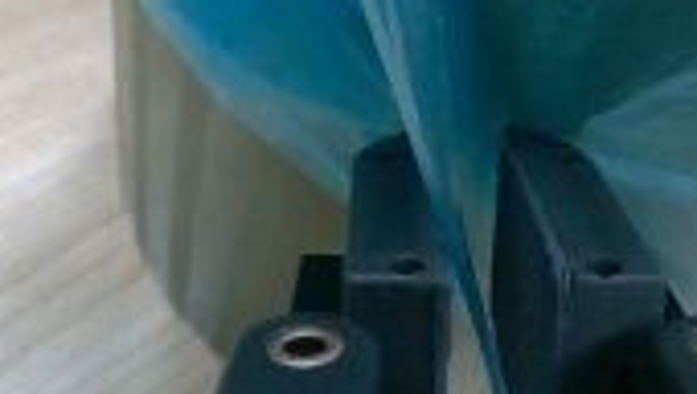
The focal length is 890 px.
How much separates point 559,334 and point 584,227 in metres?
0.011

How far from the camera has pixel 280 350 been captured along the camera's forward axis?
0.073 metres

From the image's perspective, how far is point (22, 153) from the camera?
0.219 meters

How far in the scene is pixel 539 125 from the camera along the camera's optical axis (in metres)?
0.107

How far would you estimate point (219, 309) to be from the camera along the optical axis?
188mm

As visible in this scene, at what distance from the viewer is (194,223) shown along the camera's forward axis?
175 millimetres

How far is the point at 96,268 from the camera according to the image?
0.208 meters

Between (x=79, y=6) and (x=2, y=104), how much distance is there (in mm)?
41

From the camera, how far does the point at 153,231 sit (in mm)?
195

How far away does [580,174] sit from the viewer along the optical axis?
93mm

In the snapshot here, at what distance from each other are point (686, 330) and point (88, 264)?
16.0cm

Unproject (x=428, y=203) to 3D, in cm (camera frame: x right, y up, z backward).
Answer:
(0.8, -0.1, -9.1)

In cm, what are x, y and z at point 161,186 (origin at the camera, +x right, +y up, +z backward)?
(-3.7, 0.2, -18.0)

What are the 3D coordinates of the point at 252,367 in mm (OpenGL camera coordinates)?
(-7, -13, -71)

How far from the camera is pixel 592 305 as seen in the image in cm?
7.7
